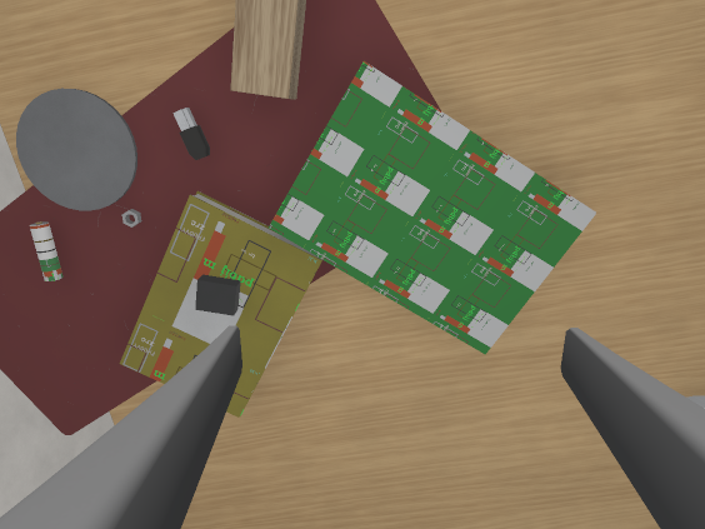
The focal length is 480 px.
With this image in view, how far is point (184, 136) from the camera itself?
1.227ft

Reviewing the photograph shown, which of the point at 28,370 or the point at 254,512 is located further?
the point at 254,512

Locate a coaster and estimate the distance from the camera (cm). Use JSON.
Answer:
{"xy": [76, 149], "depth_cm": 38.8}

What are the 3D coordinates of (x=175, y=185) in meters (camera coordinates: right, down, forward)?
(-0.148, -0.066, 0.399)

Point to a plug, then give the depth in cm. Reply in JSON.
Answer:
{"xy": [191, 134], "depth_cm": 37.3}

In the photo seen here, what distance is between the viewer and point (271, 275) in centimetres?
40.2

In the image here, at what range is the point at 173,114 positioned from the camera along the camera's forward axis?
38.1 centimetres

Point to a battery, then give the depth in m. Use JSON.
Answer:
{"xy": [46, 250], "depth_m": 0.407}

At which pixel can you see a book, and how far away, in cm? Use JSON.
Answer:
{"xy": [428, 211], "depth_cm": 36.5}

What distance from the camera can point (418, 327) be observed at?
43.5cm

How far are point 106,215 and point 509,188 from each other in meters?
0.332

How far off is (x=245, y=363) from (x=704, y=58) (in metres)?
0.439

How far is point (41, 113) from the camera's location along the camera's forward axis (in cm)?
38.0

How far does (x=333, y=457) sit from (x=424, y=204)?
274mm

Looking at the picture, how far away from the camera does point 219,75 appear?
371mm

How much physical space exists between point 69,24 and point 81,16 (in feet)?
0.039

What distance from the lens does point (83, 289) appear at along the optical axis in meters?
0.431

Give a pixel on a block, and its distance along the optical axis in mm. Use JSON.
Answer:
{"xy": [269, 24], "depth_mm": 322}

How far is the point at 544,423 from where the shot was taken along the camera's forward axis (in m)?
0.462

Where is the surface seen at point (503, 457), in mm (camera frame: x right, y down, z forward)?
(147, 188, 476)

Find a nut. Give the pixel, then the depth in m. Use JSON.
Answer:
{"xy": [129, 221], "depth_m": 0.406}
